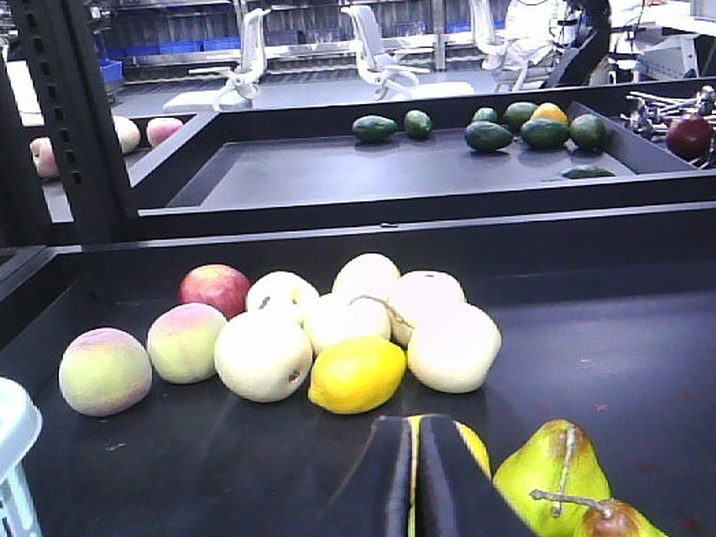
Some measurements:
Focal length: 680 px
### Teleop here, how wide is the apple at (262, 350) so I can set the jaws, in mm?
84

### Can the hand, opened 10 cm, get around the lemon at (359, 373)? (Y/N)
Y

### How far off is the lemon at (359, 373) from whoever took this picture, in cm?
57.7

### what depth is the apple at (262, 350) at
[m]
0.597

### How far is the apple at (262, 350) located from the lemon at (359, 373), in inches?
3.6

